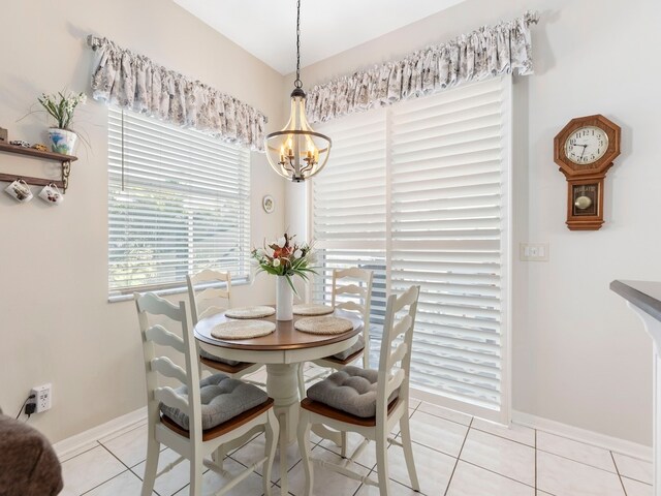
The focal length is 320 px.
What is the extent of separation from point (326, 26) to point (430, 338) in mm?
2653

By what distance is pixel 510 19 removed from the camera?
218cm

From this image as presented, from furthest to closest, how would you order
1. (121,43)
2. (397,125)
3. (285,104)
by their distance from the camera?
(285,104)
(397,125)
(121,43)

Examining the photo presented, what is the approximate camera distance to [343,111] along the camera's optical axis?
2818 mm

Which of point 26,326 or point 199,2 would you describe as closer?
point 26,326

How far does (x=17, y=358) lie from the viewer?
1.69m

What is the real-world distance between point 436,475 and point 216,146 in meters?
2.82

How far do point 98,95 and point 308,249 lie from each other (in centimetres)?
158

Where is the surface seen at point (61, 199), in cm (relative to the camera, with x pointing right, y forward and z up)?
(-153, 180, 27)

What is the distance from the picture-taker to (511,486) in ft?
5.32

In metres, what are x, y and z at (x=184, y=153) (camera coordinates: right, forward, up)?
(-1.16, 2.52, 0.75)

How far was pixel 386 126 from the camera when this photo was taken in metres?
2.67

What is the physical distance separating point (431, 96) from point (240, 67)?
5.67ft

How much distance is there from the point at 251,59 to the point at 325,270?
2126mm

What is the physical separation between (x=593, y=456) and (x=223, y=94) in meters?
3.59

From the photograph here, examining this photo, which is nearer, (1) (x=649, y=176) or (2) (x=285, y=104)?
(1) (x=649, y=176)

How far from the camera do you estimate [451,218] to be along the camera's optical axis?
7.77 ft

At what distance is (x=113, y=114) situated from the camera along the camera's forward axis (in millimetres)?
2076

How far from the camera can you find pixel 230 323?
1723 millimetres

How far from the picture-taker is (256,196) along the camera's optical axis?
122 inches

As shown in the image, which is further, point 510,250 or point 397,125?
point 397,125

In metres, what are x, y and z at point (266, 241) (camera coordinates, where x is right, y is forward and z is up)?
(-0.64, 3.18, 0.07)

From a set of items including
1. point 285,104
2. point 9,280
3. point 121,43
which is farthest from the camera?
point 285,104
